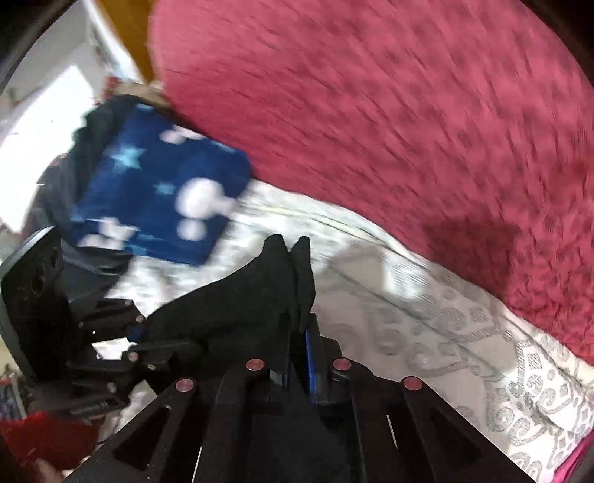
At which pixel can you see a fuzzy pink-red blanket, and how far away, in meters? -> (408, 111), 0.120 m
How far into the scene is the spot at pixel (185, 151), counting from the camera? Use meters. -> 0.322
